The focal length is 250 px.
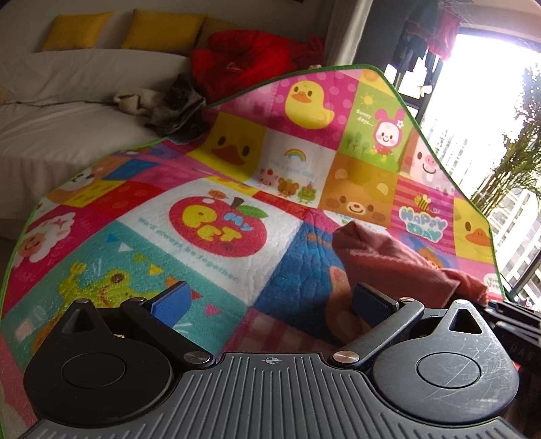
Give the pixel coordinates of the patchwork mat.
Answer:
[216,233]

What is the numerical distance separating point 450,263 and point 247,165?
57.7cm

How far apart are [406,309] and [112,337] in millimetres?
104

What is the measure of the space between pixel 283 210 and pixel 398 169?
0.412 m

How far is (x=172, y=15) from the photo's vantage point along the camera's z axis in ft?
2.864

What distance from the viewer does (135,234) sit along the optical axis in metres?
0.263

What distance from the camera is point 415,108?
2349 mm

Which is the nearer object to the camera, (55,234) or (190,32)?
(55,234)

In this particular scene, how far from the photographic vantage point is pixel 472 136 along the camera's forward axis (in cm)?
181.1

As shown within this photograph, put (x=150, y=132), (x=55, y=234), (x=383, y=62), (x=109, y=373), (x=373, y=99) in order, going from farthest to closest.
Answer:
(x=383, y=62) → (x=150, y=132) → (x=373, y=99) → (x=55, y=234) → (x=109, y=373)

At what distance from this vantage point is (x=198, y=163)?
2.117 feet

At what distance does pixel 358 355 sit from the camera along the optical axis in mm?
62

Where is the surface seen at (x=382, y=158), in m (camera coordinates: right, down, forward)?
(0.296, -0.176, 0.620)

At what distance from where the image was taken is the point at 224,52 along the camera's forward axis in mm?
908

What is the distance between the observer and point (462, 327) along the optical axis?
72mm

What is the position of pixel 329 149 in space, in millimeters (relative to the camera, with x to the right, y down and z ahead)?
(145, -188, 608)

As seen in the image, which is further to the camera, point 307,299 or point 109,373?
point 307,299

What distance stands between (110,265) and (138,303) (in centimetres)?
16.5
